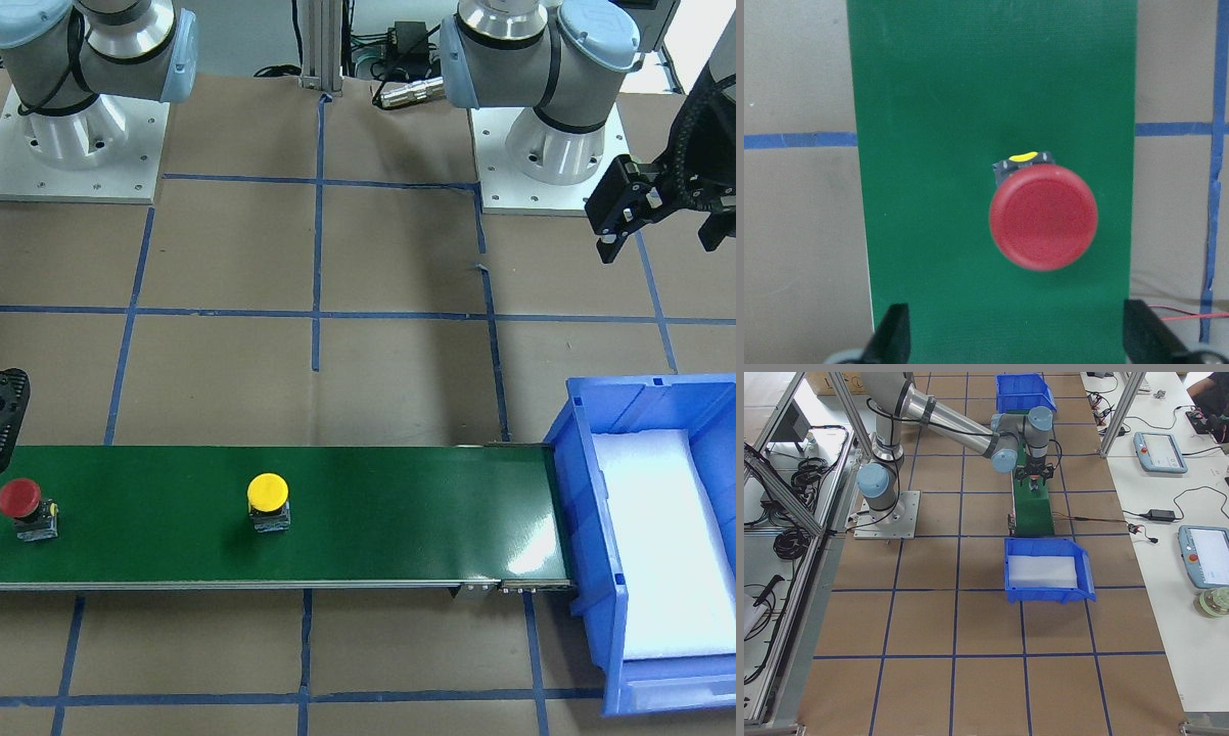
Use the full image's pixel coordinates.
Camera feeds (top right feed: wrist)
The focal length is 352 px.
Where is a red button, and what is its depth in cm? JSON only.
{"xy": [1043, 219], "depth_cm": 15.2}
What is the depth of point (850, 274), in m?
0.27
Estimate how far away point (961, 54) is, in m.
0.18
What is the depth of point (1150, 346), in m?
0.12
